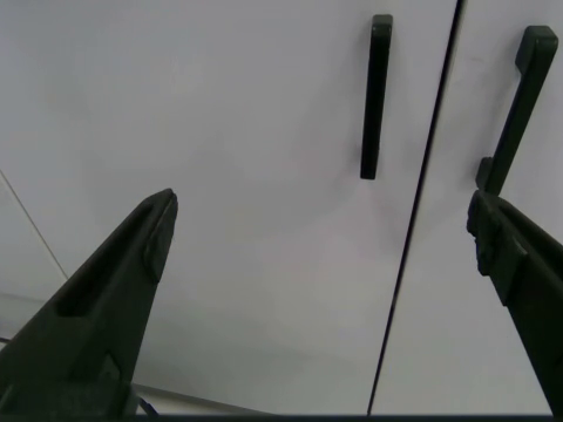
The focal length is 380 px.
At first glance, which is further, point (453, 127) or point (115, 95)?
point (115, 95)

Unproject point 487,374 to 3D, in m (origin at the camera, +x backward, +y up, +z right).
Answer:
(-0.398, -0.177, 0.222)

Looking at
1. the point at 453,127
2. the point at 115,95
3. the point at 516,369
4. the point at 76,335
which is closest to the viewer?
the point at 76,335

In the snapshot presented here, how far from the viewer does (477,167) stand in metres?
0.258

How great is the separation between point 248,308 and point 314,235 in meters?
0.152

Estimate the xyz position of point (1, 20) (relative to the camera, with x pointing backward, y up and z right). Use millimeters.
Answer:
(-280, 137, -200)

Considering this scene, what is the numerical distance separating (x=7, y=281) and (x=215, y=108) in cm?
46.1

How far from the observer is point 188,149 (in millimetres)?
317

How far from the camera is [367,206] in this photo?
1.017ft

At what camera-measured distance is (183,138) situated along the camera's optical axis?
0.311 metres

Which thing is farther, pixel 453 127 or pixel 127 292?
pixel 453 127

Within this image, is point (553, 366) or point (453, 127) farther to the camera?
point (453, 127)

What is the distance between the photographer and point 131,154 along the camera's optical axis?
33.5 centimetres

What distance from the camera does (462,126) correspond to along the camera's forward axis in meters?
0.243

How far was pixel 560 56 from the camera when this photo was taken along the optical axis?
0.203m

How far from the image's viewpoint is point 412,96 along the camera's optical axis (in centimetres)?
24.1

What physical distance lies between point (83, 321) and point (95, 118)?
0.942ft

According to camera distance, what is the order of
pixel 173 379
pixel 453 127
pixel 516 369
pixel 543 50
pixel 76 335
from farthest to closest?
pixel 173 379 → pixel 516 369 → pixel 453 127 → pixel 543 50 → pixel 76 335

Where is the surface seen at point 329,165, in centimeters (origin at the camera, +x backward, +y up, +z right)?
(-29.5, 3.5, 3.7)

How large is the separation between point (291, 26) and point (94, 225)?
301 mm

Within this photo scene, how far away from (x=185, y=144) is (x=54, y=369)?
0.868ft

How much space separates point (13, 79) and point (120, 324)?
0.317 m

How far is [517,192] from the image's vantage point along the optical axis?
261 millimetres
